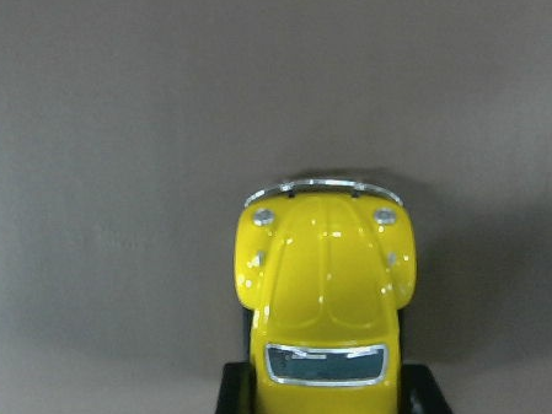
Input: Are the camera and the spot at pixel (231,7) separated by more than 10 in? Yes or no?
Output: no
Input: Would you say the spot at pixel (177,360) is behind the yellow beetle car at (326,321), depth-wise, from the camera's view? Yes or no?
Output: yes
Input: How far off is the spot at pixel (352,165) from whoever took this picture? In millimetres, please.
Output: It's 162 mm away.
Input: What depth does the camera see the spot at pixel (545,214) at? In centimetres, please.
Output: Roughly 16 cm.
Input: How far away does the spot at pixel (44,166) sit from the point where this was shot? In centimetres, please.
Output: It's about 16 cm away.
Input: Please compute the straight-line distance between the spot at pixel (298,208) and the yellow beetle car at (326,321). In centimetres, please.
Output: Just about 3 cm.
